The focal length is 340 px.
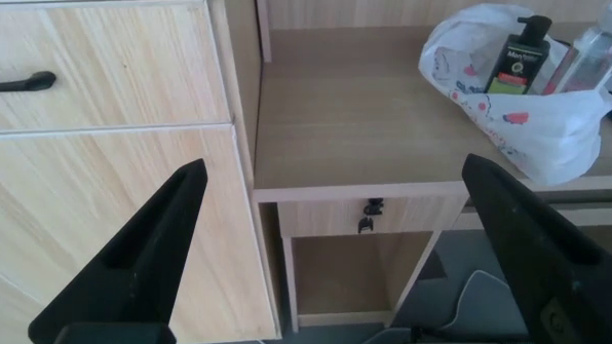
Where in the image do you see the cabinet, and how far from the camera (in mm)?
(96, 146), 388 mm

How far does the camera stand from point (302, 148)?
0.516 m

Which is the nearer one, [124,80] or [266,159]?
[124,80]

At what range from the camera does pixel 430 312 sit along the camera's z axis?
3.413 feet

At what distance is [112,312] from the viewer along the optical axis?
7.0cm

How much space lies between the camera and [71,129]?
371 mm

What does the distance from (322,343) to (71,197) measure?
81.1 cm

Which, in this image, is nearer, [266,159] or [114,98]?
[114,98]

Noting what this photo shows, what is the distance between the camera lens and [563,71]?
1.564ft

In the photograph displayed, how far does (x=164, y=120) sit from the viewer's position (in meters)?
0.369

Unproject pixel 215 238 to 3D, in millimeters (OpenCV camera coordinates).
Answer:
(-147, 109, 539)

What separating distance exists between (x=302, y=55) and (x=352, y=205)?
1.144ft

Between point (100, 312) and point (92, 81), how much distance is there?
33.1 cm

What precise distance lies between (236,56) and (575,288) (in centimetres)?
35.2

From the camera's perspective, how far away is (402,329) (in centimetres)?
101.5

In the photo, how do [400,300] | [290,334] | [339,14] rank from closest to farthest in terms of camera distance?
[339,14] → [400,300] → [290,334]

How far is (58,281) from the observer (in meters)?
0.616

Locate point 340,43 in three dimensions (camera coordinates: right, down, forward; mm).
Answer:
(73, -271, 725)
